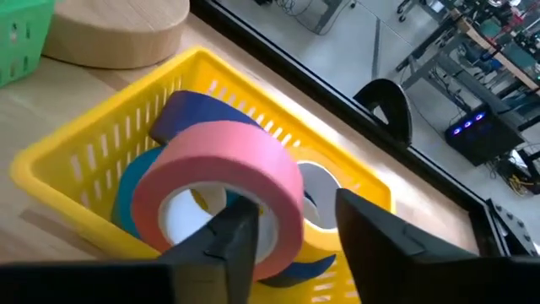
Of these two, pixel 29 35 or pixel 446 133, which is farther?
pixel 446 133

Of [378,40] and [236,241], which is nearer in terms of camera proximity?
[236,241]

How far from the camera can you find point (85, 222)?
83 mm

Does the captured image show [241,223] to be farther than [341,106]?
No

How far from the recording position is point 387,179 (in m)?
0.290

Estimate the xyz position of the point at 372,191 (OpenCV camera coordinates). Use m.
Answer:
(0.062, 0.025, 0.175)

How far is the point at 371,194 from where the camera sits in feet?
0.574

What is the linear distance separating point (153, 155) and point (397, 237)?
0.390 ft

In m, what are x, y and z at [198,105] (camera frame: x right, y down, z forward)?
(-0.037, -0.022, 0.131)

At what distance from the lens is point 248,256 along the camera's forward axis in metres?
0.083

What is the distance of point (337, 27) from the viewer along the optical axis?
9.982ft

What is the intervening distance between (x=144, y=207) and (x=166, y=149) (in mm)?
22

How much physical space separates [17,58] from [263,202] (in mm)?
149

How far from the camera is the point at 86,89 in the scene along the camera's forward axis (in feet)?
0.563

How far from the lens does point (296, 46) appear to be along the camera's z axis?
2278 millimetres

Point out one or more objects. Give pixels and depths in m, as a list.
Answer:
- pink tape roll [224, 182]: 0.089 m
- yellow basket [76, 156]: 0.103 m

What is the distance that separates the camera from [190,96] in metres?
0.132

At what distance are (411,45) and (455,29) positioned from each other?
105.8 cm
